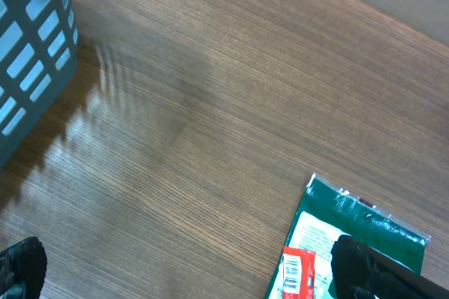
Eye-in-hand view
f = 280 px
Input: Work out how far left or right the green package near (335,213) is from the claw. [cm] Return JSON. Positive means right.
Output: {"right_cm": 15.4}
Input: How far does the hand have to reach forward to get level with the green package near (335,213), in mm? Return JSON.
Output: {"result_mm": 165}
